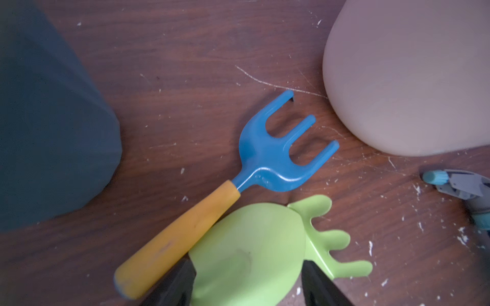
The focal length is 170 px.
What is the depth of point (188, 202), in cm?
15.1
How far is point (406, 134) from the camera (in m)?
0.143
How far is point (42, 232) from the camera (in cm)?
13.1
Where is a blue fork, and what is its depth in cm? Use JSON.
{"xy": [269, 169], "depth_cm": 14.8}
